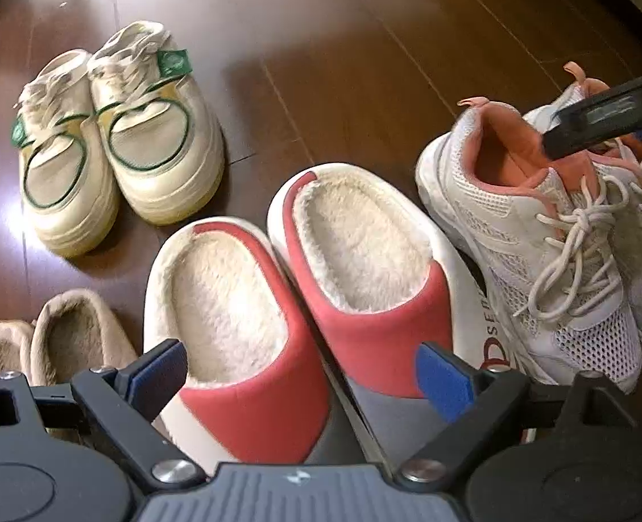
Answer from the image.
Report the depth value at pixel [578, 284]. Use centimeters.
22.9cm
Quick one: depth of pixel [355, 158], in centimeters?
36.7cm
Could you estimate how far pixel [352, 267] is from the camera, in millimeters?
251mm
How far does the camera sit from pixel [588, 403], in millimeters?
80mm
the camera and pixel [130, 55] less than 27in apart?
yes
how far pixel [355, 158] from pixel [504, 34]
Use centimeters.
26.7cm
